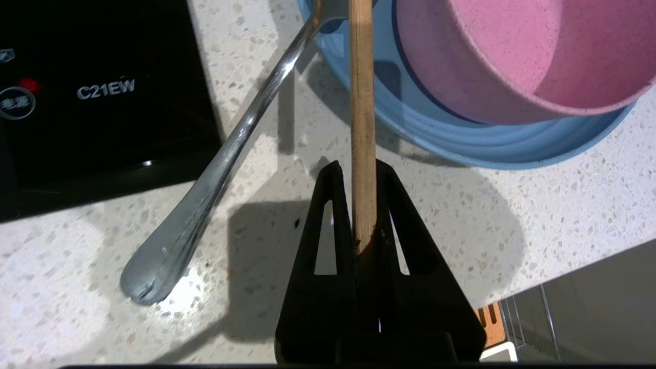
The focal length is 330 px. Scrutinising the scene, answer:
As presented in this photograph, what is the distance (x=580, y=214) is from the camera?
0.191 meters

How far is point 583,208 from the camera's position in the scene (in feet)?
0.627

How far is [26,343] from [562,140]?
0.816 feet

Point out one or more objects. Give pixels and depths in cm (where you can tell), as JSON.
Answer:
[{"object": "pink bowl", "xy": [512, 52], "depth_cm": 16.7}, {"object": "single wooden chopstick", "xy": [362, 102]}, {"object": "slick fork", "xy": [220, 163], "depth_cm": 14.6}, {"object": "blue plate", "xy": [460, 146], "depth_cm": 15.2}]

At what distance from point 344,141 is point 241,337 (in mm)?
103

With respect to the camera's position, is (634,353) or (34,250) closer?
(34,250)

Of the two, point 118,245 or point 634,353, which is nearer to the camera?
point 118,245

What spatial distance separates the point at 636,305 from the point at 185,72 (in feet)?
2.105

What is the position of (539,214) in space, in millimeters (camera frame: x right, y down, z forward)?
(121, 14, 185)

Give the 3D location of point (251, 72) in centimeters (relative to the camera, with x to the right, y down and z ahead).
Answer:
(-3.5, -5.6, 15.8)

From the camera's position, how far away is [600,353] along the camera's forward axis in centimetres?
55.3

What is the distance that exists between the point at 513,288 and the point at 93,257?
8.06 inches

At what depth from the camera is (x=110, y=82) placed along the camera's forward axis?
0.461ft

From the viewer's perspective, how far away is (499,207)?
18.0 cm

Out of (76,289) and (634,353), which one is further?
(634,353)

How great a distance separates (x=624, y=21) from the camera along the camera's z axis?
14.2cm

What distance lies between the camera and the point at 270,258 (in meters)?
0.154

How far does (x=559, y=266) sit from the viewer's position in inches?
7.27
